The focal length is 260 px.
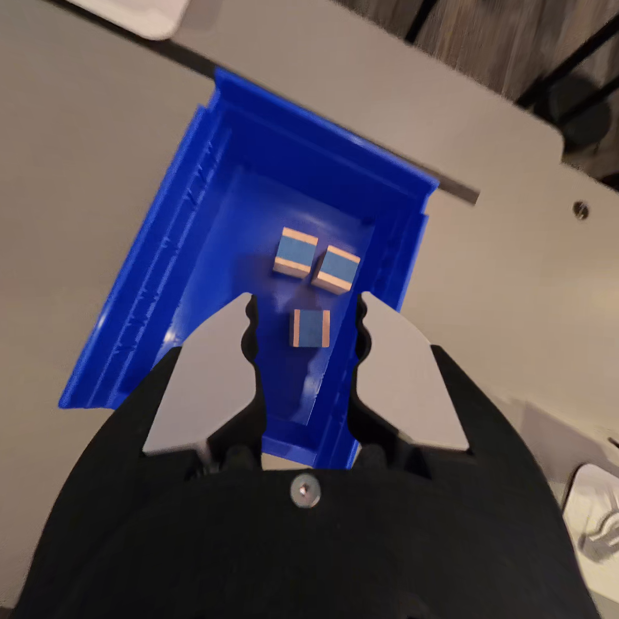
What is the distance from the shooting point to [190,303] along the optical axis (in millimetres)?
287

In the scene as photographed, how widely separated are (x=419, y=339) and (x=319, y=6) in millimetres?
477

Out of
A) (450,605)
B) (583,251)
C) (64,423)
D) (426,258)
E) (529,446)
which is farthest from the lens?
(583,251)

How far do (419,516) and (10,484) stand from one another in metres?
0.388

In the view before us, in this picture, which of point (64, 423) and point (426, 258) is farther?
point (426, 258)

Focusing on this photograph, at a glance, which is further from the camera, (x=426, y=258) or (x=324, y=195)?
(x=426, y=258)

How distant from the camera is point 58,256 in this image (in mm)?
268

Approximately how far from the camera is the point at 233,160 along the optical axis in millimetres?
287

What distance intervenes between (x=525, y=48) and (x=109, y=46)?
1.982 metres

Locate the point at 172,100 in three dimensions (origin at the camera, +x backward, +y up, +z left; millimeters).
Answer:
(-299, 240, 157)

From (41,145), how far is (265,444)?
383 mm

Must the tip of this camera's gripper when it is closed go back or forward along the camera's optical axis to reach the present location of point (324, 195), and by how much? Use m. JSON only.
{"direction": "forward", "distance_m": 0.163}

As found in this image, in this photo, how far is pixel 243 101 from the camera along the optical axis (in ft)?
0.735

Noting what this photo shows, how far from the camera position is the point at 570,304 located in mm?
424

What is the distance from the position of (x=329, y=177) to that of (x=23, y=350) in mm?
356

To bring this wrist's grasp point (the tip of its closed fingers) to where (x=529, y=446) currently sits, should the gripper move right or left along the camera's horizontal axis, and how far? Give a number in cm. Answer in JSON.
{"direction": "right", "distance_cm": 33.5}

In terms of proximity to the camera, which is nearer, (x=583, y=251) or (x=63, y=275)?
(x=63, y=275)

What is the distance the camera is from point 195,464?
6.1 centimetres

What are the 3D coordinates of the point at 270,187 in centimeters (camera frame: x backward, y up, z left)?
(-31.2, 14.7, 4.7)

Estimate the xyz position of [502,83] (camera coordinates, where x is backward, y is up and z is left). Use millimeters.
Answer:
(-1286, 1118, -954)

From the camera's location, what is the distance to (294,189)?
0.316 metres

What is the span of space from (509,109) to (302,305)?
0.436 meters

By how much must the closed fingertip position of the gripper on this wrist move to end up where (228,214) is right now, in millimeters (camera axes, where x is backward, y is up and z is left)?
(-155, 104, 93)

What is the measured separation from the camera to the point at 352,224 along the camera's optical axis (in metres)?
0.329

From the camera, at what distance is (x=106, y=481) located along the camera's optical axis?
0.055 meters

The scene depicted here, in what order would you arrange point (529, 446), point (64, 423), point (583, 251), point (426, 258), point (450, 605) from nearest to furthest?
1. point (450, 605)
2. point (64, 423)
3. point (426, 258)
4. point (529, 446)
5. point (583, 251)

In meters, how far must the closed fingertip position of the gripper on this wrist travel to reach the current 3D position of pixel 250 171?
0.236
